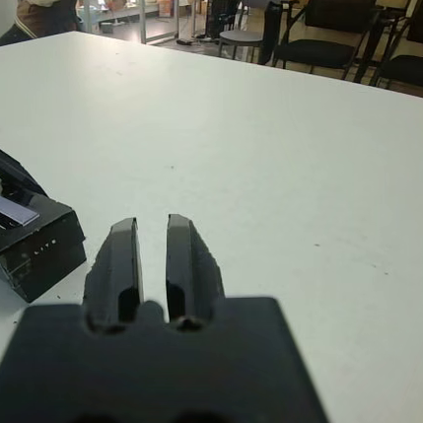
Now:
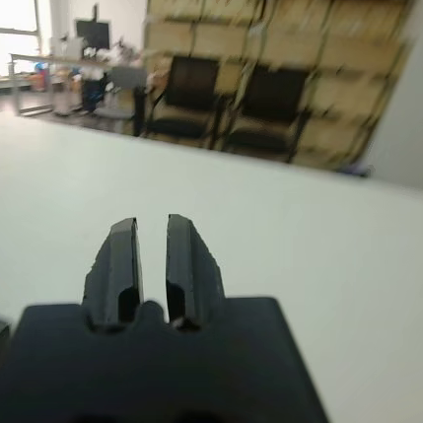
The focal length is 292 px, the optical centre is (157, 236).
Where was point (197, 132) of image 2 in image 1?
[341, 60]
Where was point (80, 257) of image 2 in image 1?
[154, 185]
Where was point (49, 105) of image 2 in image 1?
[174, 31]
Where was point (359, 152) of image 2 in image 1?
out of view
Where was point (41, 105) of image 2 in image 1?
[167, 32]
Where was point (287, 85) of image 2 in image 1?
out of view
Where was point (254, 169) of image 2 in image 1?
[397, 104]
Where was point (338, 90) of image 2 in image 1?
out of view
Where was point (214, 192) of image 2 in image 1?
[329, 130]
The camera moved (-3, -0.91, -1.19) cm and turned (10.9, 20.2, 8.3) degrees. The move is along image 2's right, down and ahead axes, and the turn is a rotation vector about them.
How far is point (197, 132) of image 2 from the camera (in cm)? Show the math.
In image 1: (341, 60)
Lens distortion: small
Corrected for the turn = (341, 60) rotated by (-10.9, -20.2, -8.3) degrees = (193, 132)
Disparity in x = 193 - 197 = -4 px, too small to triangulate
Depth ≈ 213.2 cm
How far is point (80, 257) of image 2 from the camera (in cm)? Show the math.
In image 1: (154, 185)
Lens distortion: small
Corrected for the turn = (154, 185) rotated by (-10.9, -20.2, -8.3) degrees = (43, 249)
Disparity in x = 43 - 80 = -37 px
Pixels from centre = 43 - 157 = -114 px
Depth = (focal length × move right - pixels from centre × move ahead) / disparity = (292 × (-3) - (-114) × (-1.19)) / (-37) = (-876 - 135.66) / (-37) = -1011.66 / (-37) = 27.3 cm
